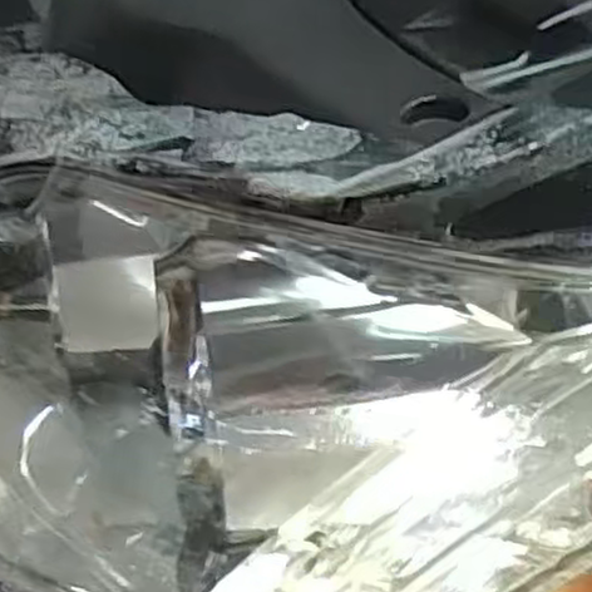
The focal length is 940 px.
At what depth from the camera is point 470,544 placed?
31.5 centimetres

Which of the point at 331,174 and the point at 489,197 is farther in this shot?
the point at 331,174

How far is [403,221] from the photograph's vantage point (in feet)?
1.11

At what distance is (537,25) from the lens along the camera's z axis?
1.391 feet

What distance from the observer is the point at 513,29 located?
431mm

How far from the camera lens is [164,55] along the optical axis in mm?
524

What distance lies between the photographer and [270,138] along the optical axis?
412mm

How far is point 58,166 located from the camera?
472 millimetres

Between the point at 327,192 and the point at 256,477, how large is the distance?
107 millimetres

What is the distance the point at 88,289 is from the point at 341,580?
210 mm

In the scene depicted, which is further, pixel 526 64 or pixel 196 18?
pixel 196 18

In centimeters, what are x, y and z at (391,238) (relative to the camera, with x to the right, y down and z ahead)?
(3.3, -2.0, 32.6)

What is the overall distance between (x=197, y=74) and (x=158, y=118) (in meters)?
0.05

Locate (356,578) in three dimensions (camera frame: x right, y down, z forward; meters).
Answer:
(0.022, 0.098, 0.334)

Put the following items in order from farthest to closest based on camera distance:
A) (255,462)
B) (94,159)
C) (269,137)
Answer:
(94,159)
(269,137)
(255,462)

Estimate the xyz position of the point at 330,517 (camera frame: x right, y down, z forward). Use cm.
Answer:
(1.3, 8.0, 34.6)

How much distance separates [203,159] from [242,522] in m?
0.16

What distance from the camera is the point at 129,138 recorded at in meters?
0.46

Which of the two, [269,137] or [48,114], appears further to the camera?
[48,114]

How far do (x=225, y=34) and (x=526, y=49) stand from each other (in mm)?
173

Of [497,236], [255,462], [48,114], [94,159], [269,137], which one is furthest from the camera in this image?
[48,114]

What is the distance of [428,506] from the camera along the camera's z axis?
0.33 m

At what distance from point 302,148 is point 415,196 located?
0.08 meters
